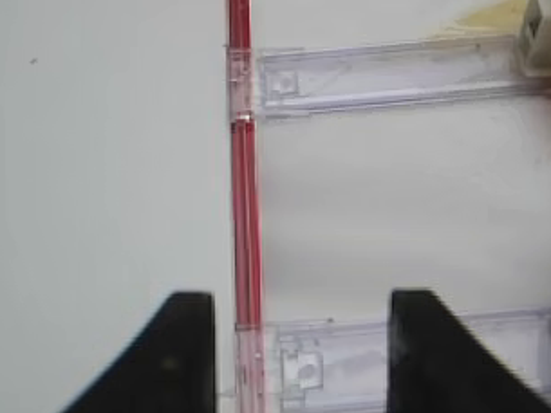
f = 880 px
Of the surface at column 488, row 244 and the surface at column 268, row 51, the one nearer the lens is the surface at column 488, row 244.
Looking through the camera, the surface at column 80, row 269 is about 36.6 centimetres away.
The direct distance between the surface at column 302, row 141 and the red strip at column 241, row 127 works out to 2.9 centimetres.
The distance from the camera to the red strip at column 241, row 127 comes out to 39.4 centimetres.
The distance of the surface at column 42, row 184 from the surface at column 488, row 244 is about 19.1 centimetres.
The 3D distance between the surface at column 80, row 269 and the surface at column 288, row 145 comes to 10.2 centimetres.
